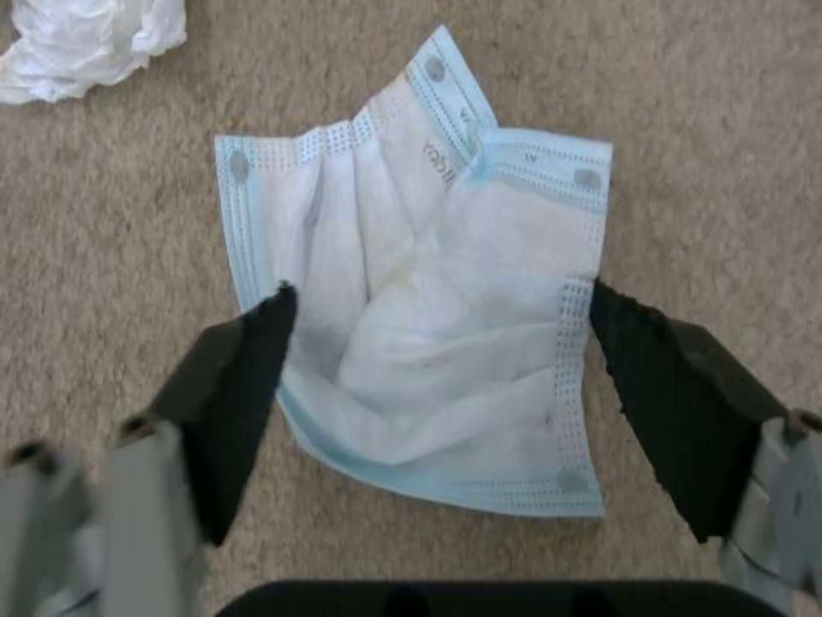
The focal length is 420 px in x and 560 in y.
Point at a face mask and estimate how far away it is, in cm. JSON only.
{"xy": [435, 234], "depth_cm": 12.6}
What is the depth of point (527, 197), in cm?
12.0
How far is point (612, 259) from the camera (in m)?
0.132
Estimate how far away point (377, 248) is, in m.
0.135
